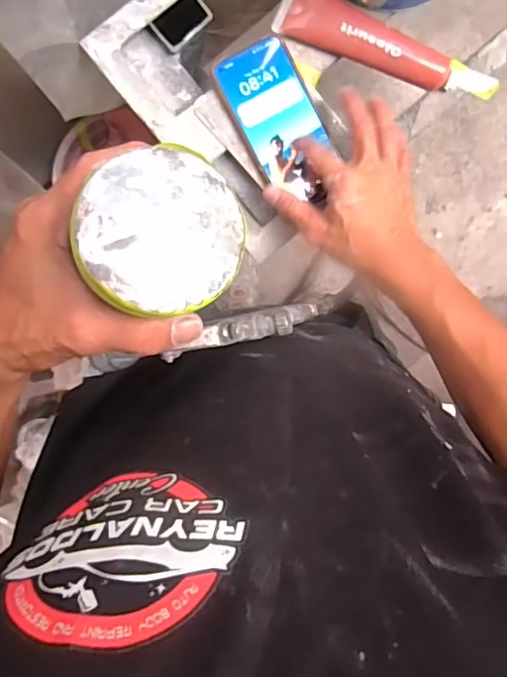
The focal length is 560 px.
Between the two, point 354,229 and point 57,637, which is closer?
point 57,637

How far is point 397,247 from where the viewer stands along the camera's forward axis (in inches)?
17.46

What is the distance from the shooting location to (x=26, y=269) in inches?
11.09

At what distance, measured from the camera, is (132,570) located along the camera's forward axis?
197mm

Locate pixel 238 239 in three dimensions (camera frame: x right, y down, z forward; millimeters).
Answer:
(-8, -50, 269)

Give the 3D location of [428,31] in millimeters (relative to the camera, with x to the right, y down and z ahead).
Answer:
(423, -745, 1258)

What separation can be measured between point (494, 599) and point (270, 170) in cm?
40.1

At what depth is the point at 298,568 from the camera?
212 millimetres

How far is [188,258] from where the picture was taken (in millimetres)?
257

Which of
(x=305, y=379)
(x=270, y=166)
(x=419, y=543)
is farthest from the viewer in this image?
(x=270, y=166)

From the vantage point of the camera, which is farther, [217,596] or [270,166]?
[270,166]

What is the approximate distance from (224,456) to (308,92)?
0.383 metres

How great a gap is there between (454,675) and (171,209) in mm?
200

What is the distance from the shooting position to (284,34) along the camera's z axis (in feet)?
1.587

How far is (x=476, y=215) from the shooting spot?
4.463 ft

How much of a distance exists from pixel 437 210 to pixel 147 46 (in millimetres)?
1006

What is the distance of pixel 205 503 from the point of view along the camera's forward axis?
227 millimetres

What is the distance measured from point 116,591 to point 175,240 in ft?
0.459

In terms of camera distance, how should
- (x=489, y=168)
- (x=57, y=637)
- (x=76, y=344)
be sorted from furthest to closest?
1. (x=489, y=168)
2. (x=76, y=344)
3. (x=57, y=637)

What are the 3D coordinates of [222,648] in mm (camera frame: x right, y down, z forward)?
(-9, 89, 177)

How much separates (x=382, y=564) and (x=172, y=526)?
7.8cm

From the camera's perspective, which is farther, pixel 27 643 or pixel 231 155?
pixel 231 155

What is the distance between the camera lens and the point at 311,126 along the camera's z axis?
1.649 ft
